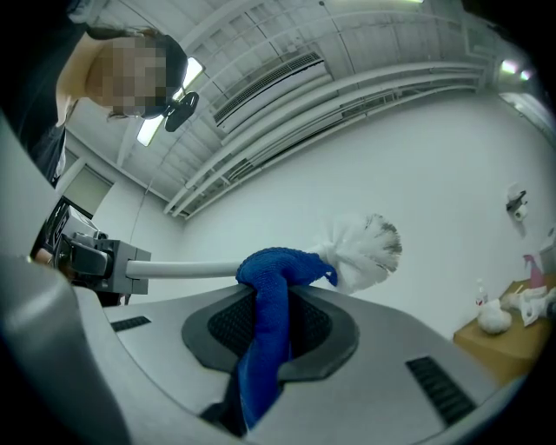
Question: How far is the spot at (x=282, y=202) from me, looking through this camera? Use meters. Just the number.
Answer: 1.209

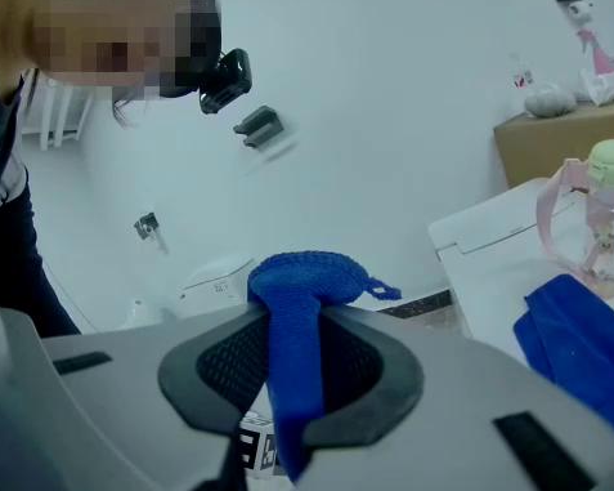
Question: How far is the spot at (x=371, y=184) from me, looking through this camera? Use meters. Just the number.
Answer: 0.691

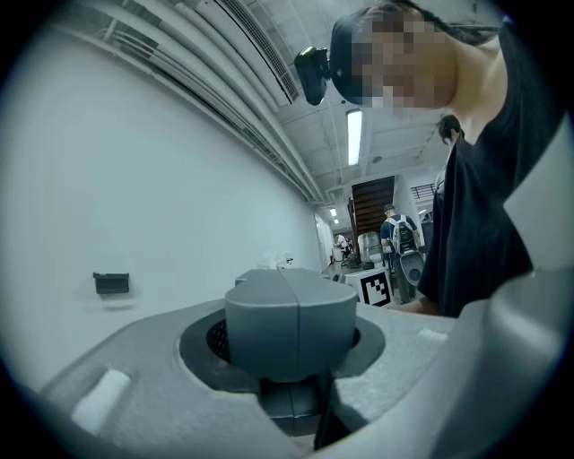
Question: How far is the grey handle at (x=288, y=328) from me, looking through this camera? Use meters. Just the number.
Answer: 0.056

